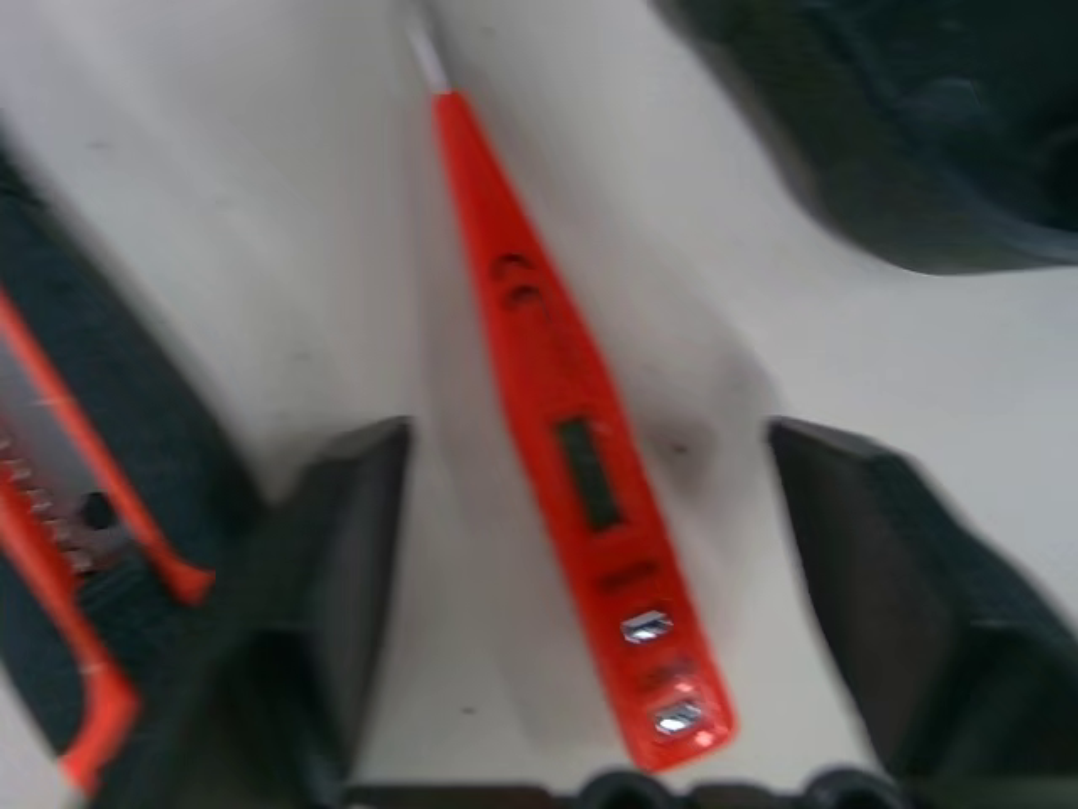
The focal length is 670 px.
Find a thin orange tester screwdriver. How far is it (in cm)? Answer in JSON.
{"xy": [566, 420], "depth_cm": 9.4}
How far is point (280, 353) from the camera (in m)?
0.100
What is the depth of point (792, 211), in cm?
10.5
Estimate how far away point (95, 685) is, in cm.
8.6
